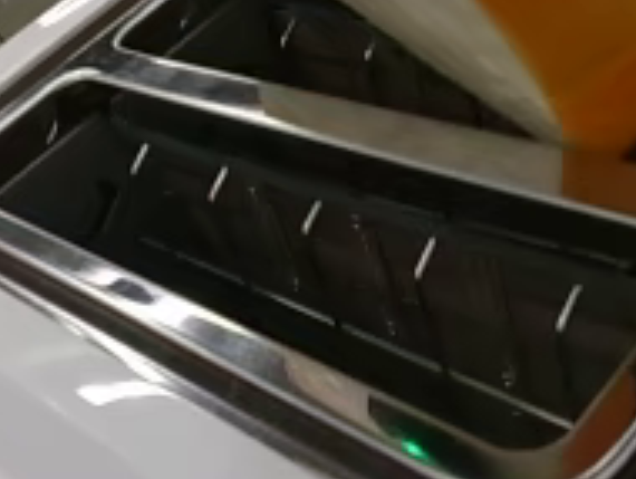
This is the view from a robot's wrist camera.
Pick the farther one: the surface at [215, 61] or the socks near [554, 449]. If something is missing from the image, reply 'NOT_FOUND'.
NOT_FOUND

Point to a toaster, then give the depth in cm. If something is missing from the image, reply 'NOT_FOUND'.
[41, 437], 13.8 centimetres

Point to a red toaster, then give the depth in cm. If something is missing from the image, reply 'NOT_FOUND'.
NOT_FOUND

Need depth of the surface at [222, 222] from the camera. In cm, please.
About 20.6 centimetres.

